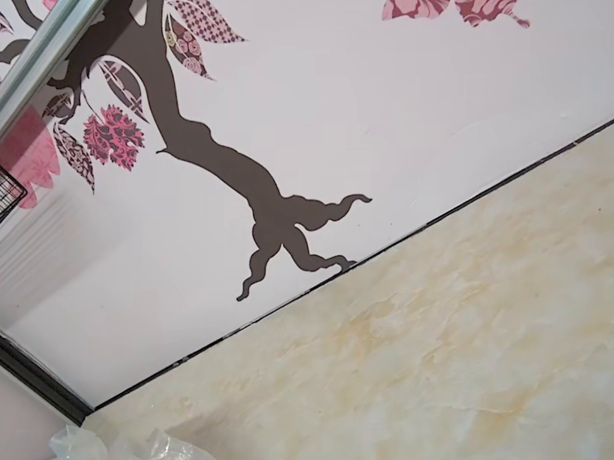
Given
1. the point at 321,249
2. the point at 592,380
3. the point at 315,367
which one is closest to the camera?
the point at 592,380

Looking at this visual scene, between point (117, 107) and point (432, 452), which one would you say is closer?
point (432, 452)

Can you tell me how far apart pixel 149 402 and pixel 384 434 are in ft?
1.61

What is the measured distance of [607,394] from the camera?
0.30 meters

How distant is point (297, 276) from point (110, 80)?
0.33m

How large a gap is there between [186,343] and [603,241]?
2.028 ft

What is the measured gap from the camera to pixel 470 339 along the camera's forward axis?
1.347ft

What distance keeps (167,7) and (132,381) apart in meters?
0.60

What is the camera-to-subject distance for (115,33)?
0.58m

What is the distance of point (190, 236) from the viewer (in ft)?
2.31

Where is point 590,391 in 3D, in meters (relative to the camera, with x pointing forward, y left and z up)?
(0.310, -0.176, -0.096)

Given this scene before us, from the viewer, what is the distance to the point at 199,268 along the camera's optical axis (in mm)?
729

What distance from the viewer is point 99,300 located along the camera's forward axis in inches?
31.15

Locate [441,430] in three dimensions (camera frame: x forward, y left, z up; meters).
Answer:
(0.358, -0.098, -0.140)

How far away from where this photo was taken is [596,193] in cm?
44.2

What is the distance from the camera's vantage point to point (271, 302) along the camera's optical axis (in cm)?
73.4

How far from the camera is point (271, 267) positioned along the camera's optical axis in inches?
27.82

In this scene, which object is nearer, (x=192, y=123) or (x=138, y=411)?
(x=192, y=123)

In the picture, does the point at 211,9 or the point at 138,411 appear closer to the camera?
the point at 211,9

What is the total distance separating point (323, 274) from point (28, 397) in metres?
0.63

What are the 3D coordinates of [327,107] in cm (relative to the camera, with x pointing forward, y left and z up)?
(59.0, -2.1, 12.7)

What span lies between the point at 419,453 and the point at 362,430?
0.07m

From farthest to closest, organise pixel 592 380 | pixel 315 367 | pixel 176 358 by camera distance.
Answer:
pixel 176 358
pixel 315 367
pixel 592 380
